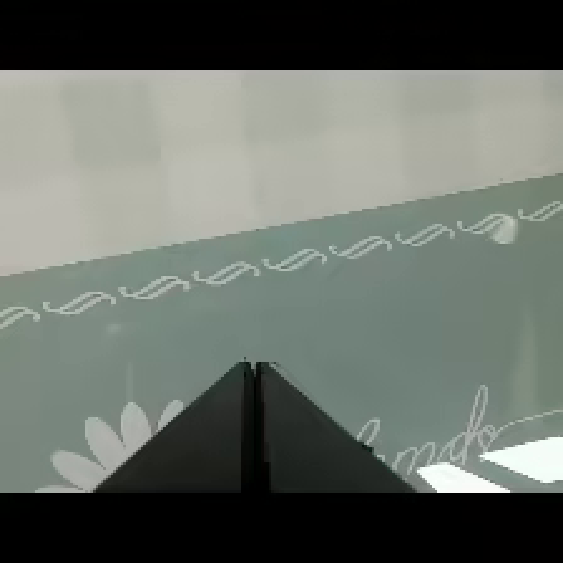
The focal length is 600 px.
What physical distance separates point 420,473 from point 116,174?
0.22 meters

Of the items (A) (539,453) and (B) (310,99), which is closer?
(B) (310,99)

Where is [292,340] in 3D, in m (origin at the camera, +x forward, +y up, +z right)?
(0.301, -0.025, 0.015)

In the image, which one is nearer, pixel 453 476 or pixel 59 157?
pixel 59 157

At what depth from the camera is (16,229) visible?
265mm

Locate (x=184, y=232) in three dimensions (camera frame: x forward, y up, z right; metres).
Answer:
(0.281, 0.027, -0.036)

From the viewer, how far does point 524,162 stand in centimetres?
31.4

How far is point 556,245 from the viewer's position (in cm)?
32.6

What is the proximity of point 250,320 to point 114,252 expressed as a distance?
72 millimetres

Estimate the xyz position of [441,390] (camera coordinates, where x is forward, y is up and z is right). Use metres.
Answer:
(0.324, -0.054, 0.096)

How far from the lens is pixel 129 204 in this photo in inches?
10.78

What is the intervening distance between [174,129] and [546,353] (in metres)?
0.23

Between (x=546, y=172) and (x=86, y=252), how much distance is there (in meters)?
0.24

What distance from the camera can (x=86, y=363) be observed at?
0.921 feet

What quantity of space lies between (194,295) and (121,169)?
0.218 feet

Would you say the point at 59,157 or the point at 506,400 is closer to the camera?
the point at 59,157

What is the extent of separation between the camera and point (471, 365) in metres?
0.33

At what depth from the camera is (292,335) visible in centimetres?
30.1

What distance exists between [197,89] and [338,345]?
14.1 centimetres

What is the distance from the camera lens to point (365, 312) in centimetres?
30.8

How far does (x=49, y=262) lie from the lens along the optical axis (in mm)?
270
